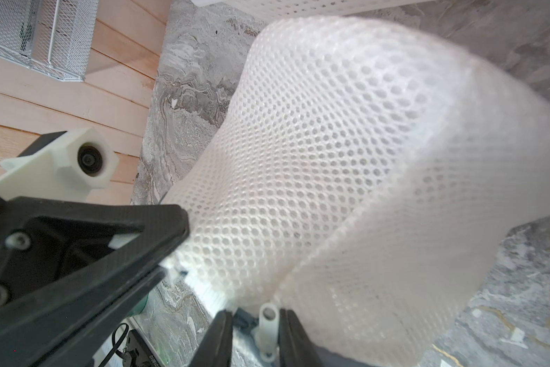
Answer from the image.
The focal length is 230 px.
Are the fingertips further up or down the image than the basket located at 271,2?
Down
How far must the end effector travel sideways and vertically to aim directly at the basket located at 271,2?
Right: 1.2 cm; up: 13.9 cm
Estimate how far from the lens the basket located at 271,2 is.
23.2 cm
